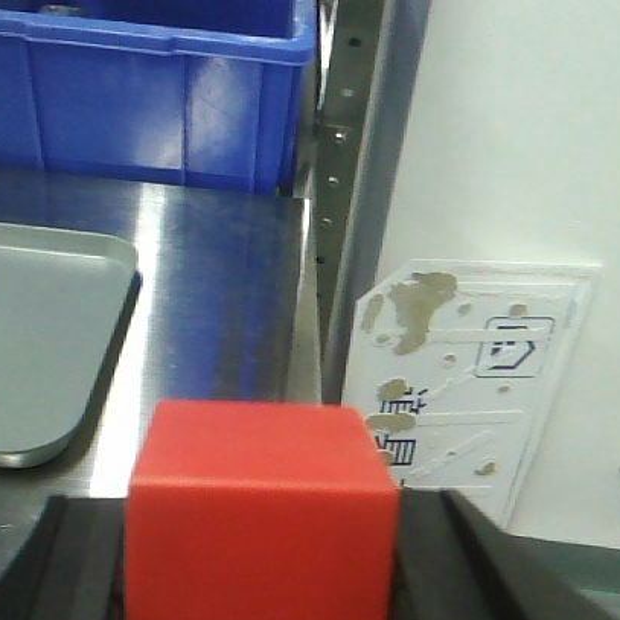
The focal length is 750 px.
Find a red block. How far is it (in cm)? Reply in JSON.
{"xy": [262, 506], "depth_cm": 9.3}
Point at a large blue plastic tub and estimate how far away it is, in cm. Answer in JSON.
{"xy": [140, 90], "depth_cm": 63.5}
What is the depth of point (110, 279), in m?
0.53
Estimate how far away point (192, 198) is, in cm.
66.2
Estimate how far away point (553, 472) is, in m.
1.17
